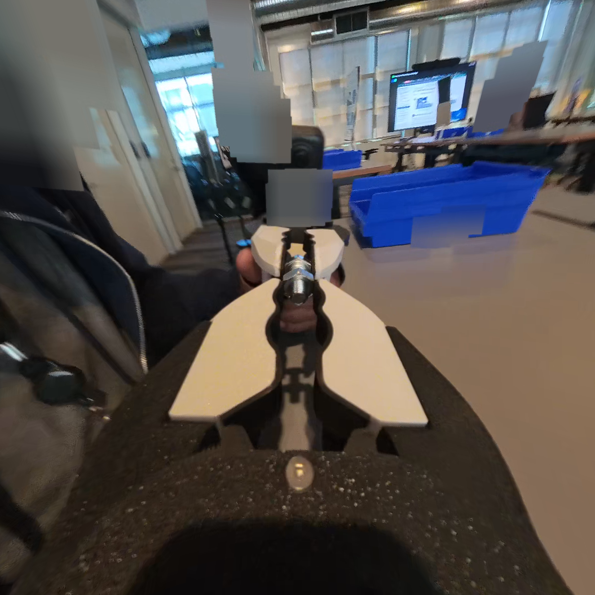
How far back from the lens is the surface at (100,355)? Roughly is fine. The surface at (100,355) sits about 10 inches away.
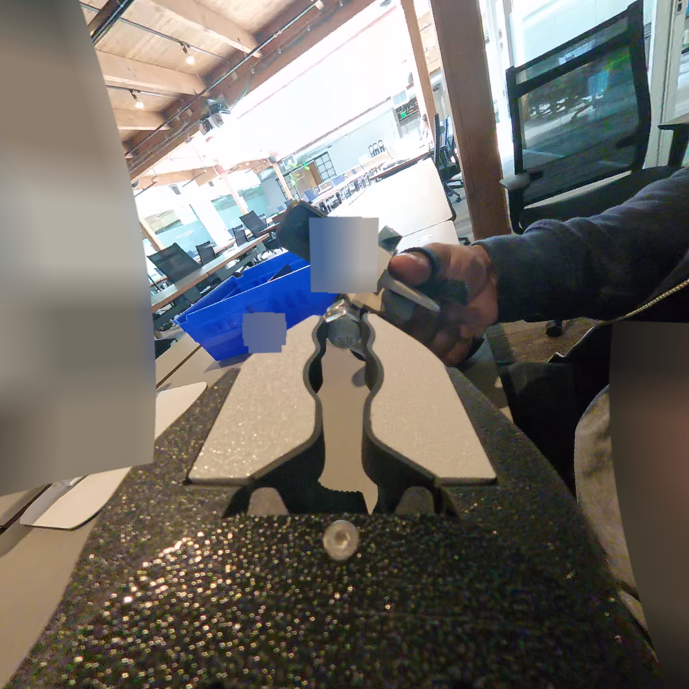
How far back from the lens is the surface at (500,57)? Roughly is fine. The surface at (500,57) sits about 150 inches away.
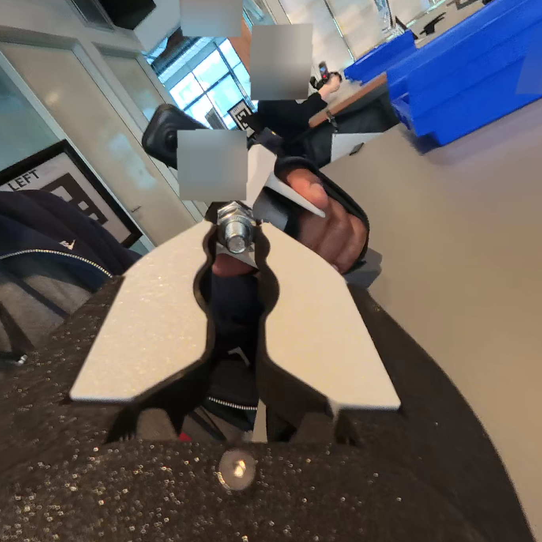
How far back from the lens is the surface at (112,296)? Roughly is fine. The surface at (112,296) sits about 3 inches away.
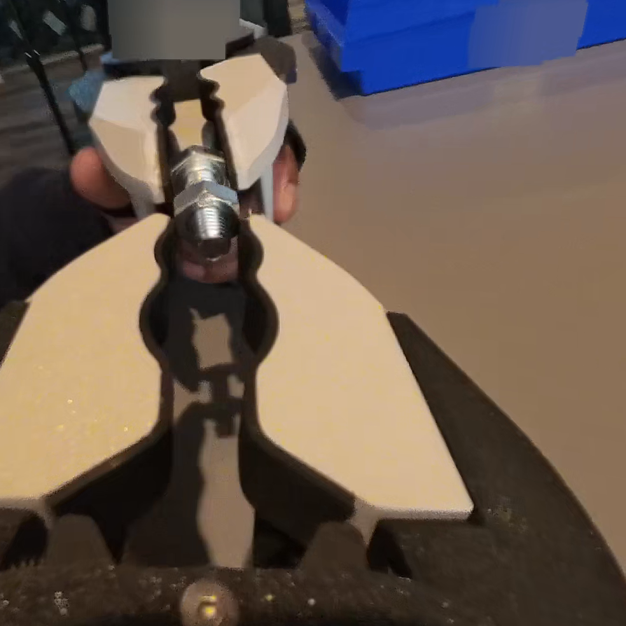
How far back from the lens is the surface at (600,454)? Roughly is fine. The surface at (600,454) sits about 8 inches away.
